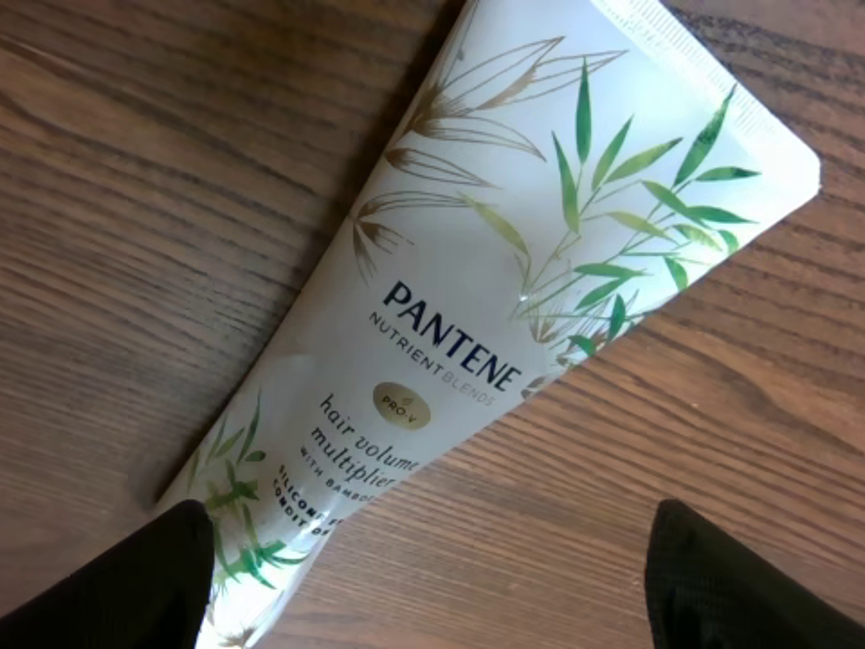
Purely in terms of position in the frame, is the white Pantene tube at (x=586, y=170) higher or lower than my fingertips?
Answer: higher
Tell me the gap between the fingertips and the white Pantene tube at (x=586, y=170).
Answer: 72 mm
